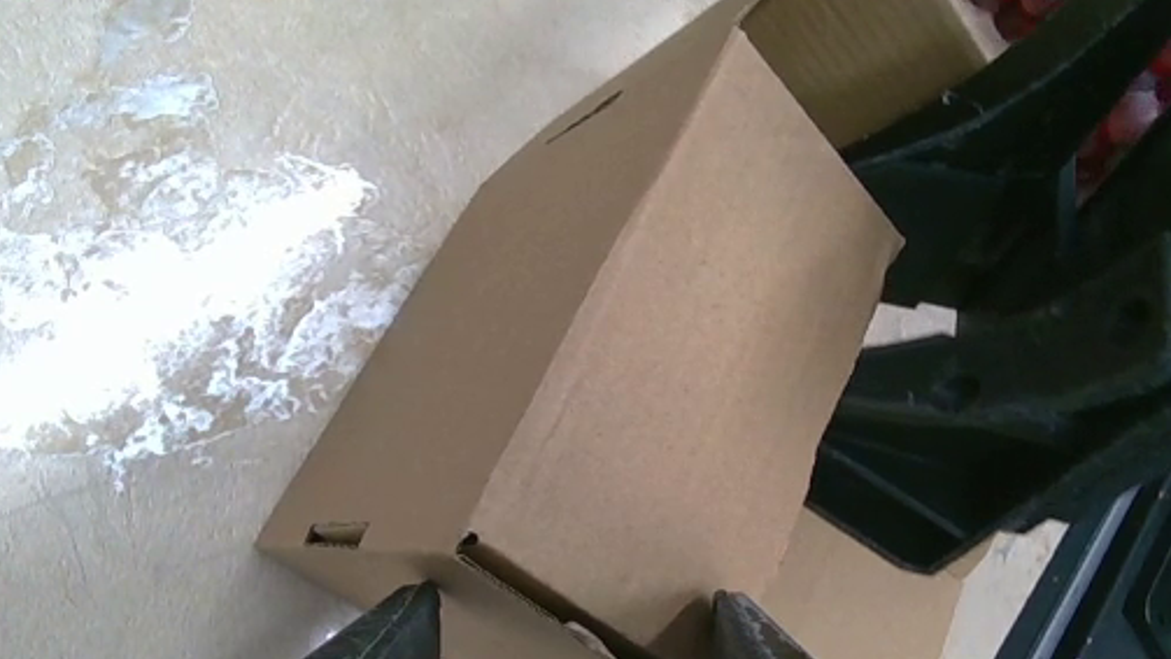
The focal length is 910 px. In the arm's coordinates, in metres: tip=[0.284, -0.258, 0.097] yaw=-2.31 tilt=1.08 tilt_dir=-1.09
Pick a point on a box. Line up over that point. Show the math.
Box: at (573, 438)
Spot straight below the gripper: (572, 606)
Offset right in the picture ≈ -0.008 m
Offset up in the picture ≈ 0.025 m
Picture right, in the arm's axes = (cos(yaw), sin(yaw)) = (cos(-2.31), sin(-2.31)) = (-0.674, -0.739)
Picture up, in the arm's axes = (-sin(yaw), cos(yaw)) = (0.739, -0.674)
Move = offset right * picture right + offset up * picture up = -0.008 * (-0.674, -0.739) + 0.025 * (0.739, -0.674) = (0.024, -0.011) m
New position = tip + move = (0.284, -0.258) + (0.024, -0.011) = (0.308, -0.269) m
Length of the move = sqrt(0.024^2 + (-0.011)^2) = 0.026 m
Lined up to begin with (within 0.02 m)? 0.026 >= 0.02, so no
